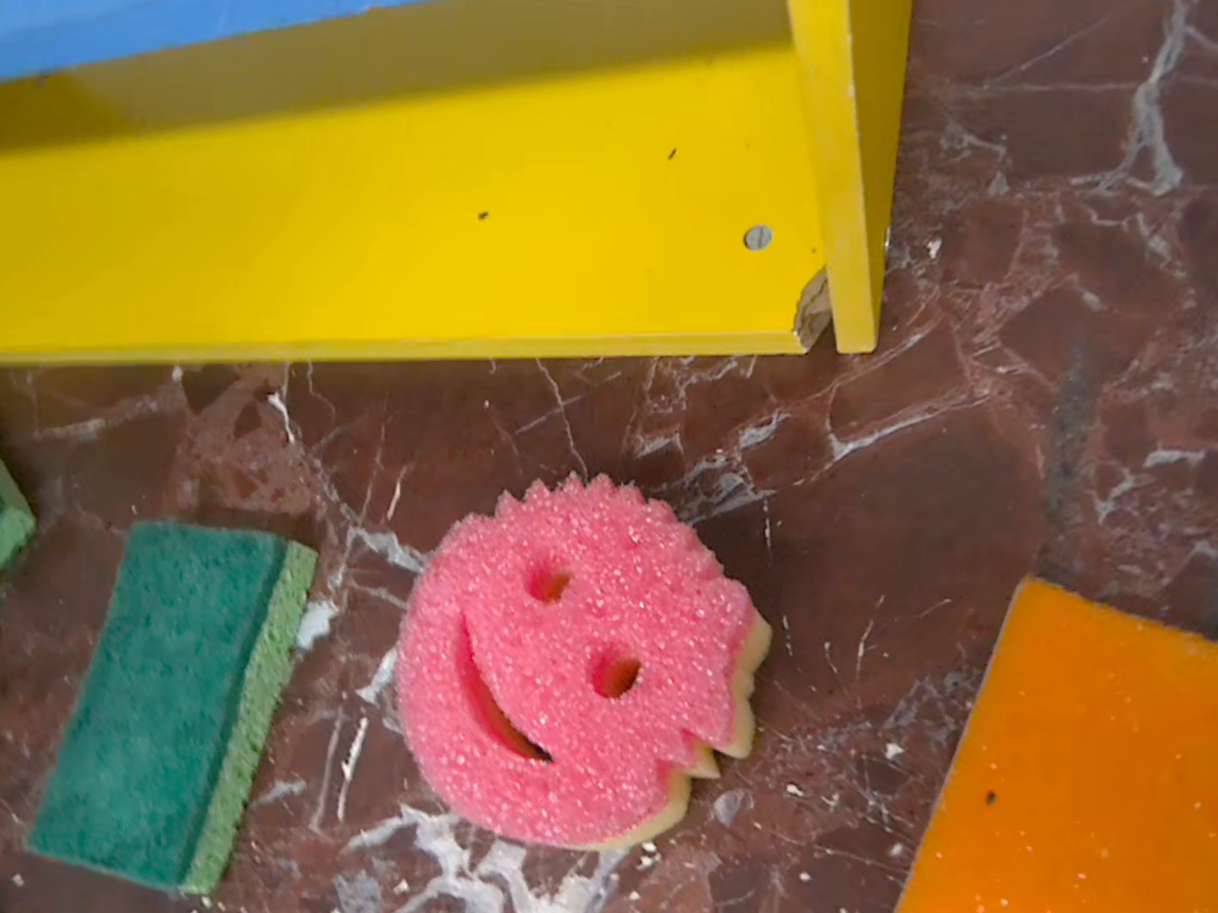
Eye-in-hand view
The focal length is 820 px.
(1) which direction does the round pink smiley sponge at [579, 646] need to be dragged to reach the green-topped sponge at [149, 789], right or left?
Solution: left
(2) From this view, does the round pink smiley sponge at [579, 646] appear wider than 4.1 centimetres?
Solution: yep
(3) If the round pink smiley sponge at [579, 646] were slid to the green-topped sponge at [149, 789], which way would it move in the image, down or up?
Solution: down
